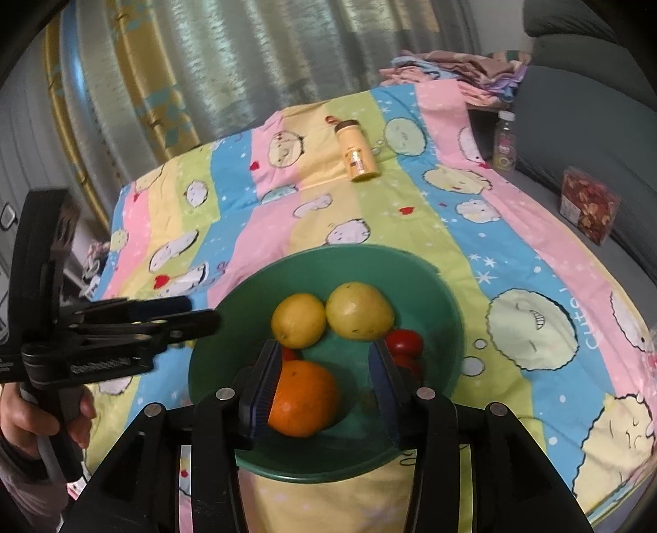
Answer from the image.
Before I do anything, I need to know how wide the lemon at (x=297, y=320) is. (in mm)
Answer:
54 mm.
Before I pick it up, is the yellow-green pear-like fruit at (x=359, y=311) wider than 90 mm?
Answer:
Nope.
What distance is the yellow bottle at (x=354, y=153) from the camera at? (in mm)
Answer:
498 mm.
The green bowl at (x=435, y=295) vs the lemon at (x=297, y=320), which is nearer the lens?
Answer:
The green bowl.
